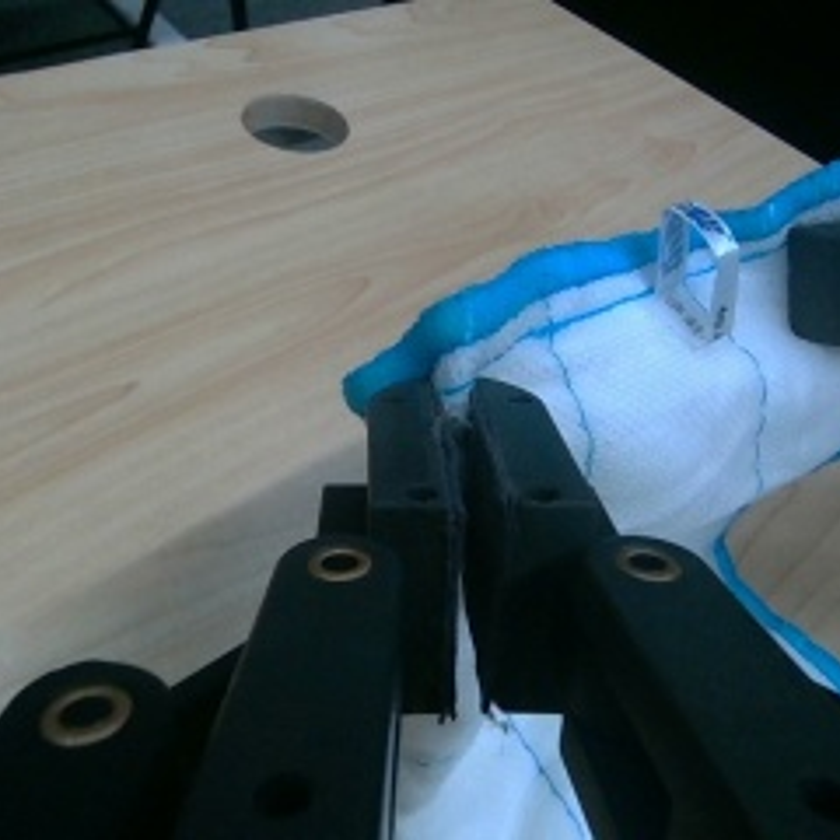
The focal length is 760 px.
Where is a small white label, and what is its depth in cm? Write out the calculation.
Location: (691, 218)
Edges: (696, 204), (696, 334)
Apparent size = 334 − 204 = 130 px
Real size ≈ 2.2 cm
Depth = focal length × real size ÷ apparent size = 760 × 2.2 ÷ 130 = 12.9 cm
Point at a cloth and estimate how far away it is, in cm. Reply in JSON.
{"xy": [701, 421], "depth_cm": 12.4}
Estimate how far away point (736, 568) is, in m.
0.236
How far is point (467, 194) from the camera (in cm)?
34.1
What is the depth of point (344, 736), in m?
0.052
